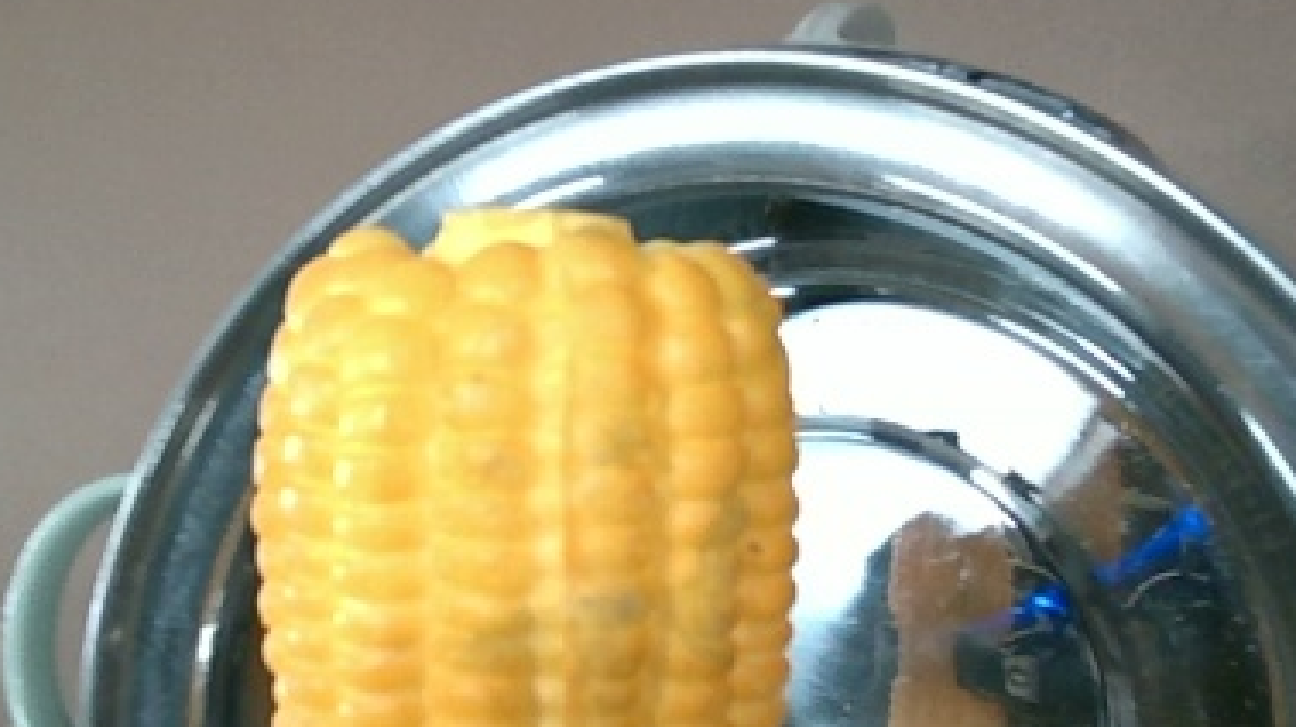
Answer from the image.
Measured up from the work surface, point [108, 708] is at 5.5 inches.
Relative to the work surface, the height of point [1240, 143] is 0.0 inches.
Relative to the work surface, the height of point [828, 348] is 2.5 inches.
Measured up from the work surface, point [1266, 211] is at 0.0 inches.
